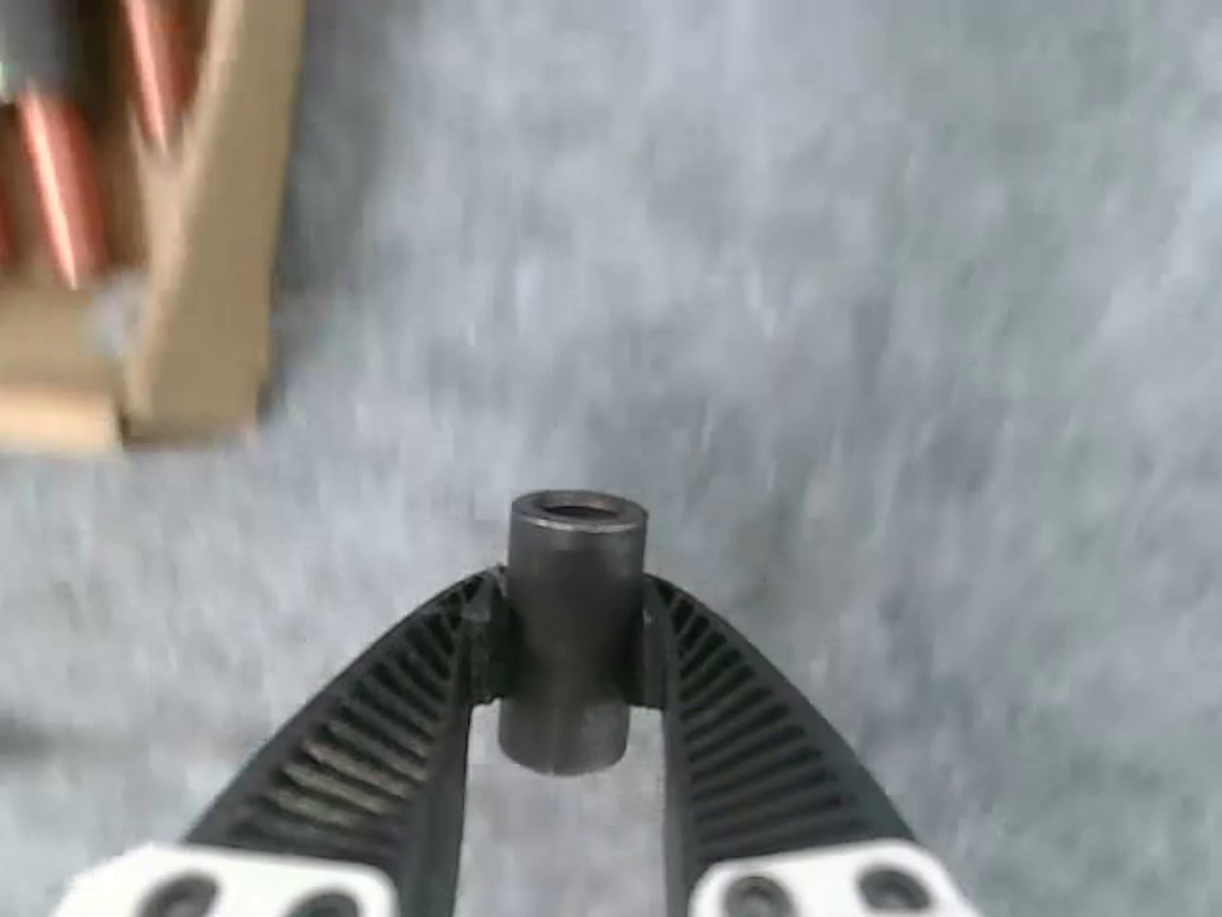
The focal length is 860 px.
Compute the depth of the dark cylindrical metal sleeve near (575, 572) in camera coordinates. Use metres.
Roughly 0.11 m from the viewpoint.
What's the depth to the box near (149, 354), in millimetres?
Somewhere near 119 mm.
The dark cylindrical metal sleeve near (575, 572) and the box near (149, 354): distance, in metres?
They're about 0.07 m apart.
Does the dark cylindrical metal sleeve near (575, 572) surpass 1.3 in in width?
No
